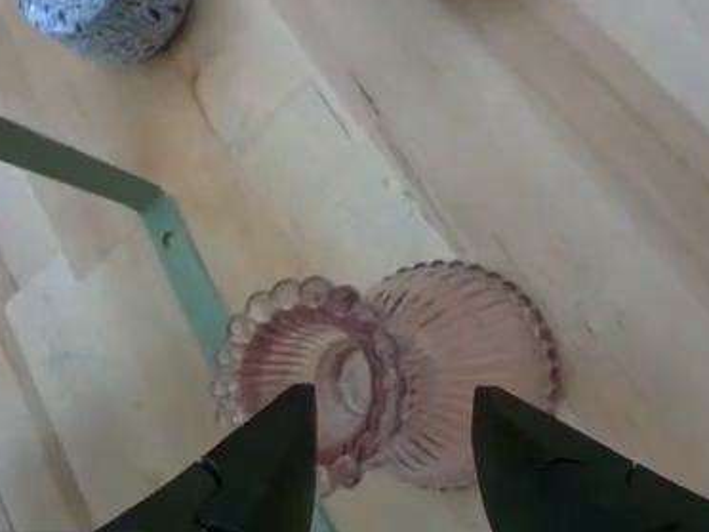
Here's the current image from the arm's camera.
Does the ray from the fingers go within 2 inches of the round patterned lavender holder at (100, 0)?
No

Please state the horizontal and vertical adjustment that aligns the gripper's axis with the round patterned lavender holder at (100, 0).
Left 3.7 inches and up 3.2 inches

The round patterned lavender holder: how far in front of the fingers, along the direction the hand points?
5.3 inches

